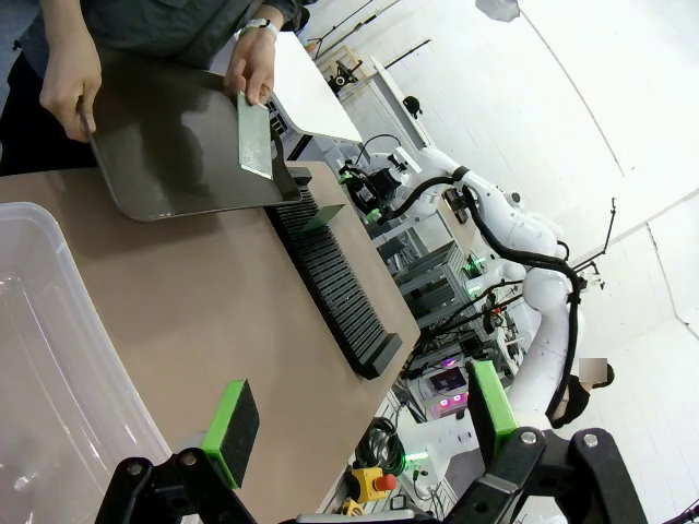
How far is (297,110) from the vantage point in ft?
3.883

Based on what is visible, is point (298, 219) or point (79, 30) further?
point (298, 219)

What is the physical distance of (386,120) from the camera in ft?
12.938

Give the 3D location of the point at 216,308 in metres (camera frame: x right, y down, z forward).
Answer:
(-0.197, 0.060, 0.562)

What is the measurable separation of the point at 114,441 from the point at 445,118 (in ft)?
13.822

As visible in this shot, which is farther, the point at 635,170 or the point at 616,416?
the point at 635,170

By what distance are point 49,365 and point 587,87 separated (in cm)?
450.6

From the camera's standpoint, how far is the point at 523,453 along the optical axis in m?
0.086

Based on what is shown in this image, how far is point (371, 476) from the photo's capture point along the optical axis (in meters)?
0.797

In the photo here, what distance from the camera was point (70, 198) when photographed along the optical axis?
1.356 feet

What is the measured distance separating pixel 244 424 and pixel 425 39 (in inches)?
177.23

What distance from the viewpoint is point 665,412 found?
2593mm

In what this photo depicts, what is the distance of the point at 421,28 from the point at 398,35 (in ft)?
0.881

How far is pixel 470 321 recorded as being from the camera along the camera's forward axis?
2.569 metres

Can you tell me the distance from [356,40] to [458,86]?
1282mm

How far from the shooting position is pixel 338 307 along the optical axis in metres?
0.811

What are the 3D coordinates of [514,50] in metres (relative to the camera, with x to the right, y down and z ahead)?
(1.723, -2.265, 3.449)

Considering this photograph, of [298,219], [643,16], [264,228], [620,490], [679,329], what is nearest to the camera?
[620,490]

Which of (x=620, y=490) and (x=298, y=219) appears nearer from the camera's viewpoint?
(x=620, y=490)

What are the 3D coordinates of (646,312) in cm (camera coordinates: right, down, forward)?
(340.0, 51.6, 362.8)

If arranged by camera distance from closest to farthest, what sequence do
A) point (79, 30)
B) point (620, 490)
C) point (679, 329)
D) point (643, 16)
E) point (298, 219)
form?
1. point (620, 490)
2. point (79, 30)
3. point (298, 219)
4. point (643, 16)
5. point (679, 329)

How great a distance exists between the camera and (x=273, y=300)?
0.684m

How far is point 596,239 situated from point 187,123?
4.265 m
